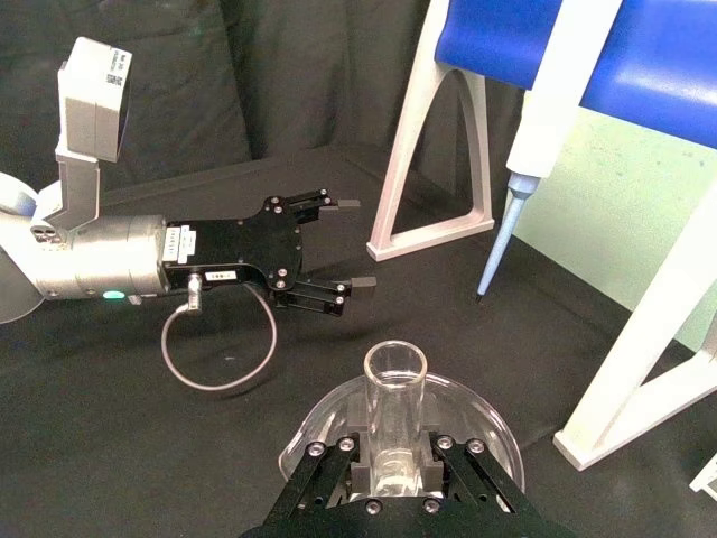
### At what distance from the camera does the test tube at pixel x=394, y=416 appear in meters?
~0.139 m

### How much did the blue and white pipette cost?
I can't tell its price from a photo.

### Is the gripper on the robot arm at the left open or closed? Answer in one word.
Open

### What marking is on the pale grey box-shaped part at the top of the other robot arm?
A label with a square code

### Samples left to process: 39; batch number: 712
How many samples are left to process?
39 samples

